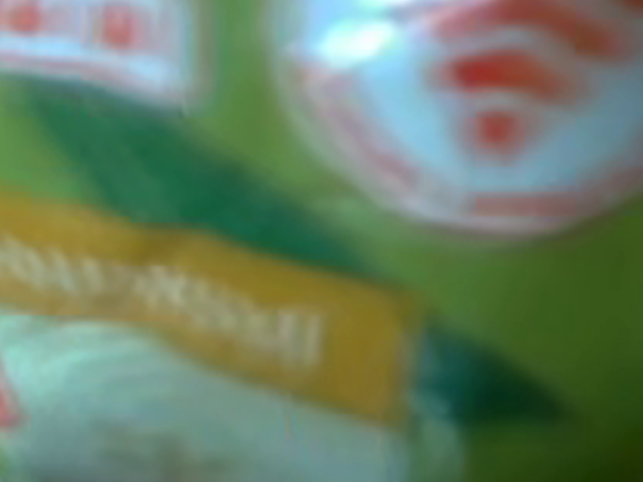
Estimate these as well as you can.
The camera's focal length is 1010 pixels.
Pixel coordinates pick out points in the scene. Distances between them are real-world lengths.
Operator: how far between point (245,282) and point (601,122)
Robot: The direct distance between point (245,282) and point (601,122) works out to 26 millimeters.
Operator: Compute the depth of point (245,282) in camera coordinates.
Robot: The distance between the lens and point (245,282) is 69 millimeters.
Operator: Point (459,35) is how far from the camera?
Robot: Point (459,35) is at a depth of 66 millimeters.
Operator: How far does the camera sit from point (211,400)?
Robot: The estimated depth of point (211,400) from the camera is 70 millimeters.
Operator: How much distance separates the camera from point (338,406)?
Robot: Point (338,406) has a depth from the camera of 69 millimeters.
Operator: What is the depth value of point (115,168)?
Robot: Seen from the camera, point (115,168) lies at a depth of 71 millimeters.
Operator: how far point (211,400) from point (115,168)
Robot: The Euclidean distance from point (211,400) to point (115,168) measures 18 millimeters.
